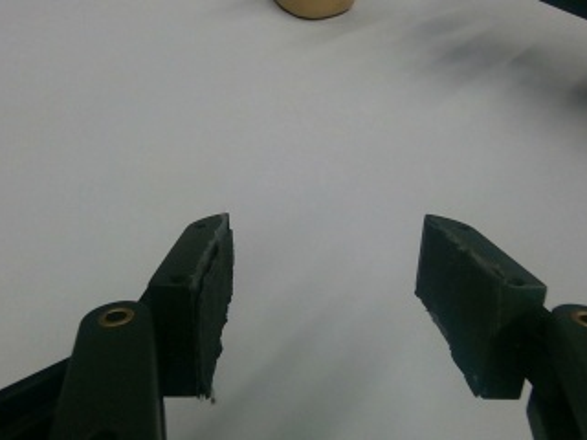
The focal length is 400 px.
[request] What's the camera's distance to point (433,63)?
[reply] 34.9 cm.
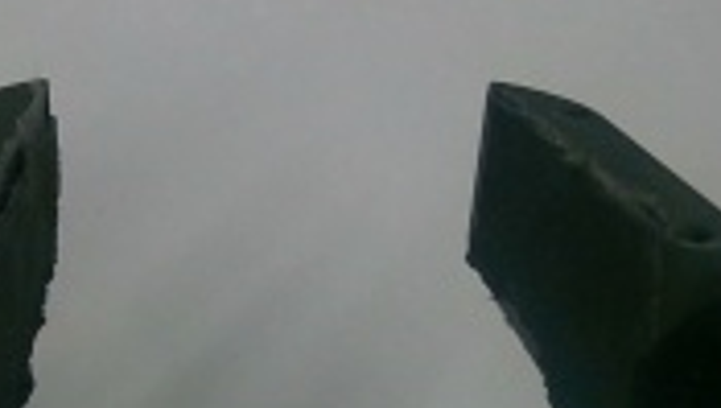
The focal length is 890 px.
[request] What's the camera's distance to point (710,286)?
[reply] 7.8 cm.
